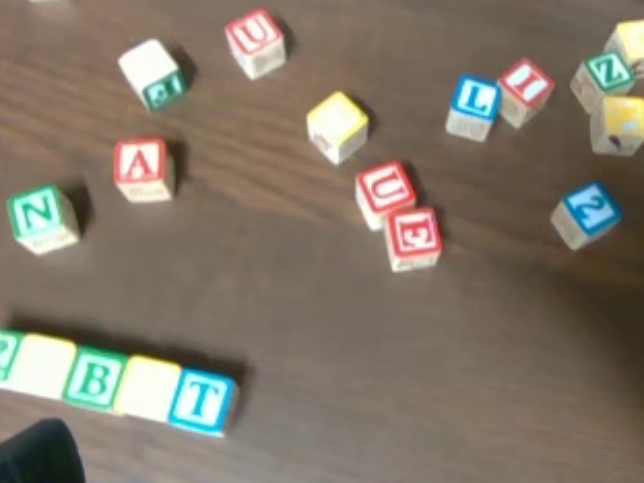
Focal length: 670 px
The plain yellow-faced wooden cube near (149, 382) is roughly 3.1 cm across.
